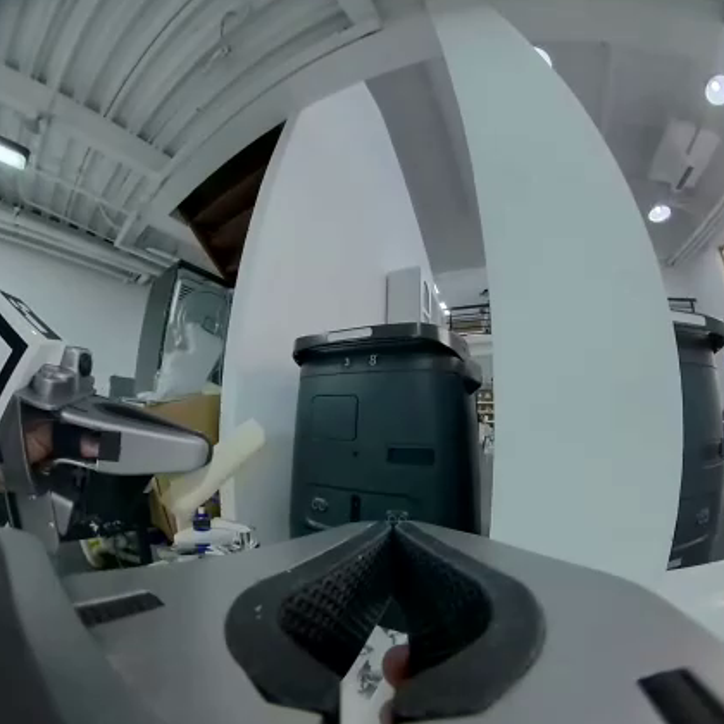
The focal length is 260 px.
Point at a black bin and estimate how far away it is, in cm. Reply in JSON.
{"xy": [385, 414], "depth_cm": 66.2}
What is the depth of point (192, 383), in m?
1.355
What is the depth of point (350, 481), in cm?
66.8
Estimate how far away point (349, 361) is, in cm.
71.5
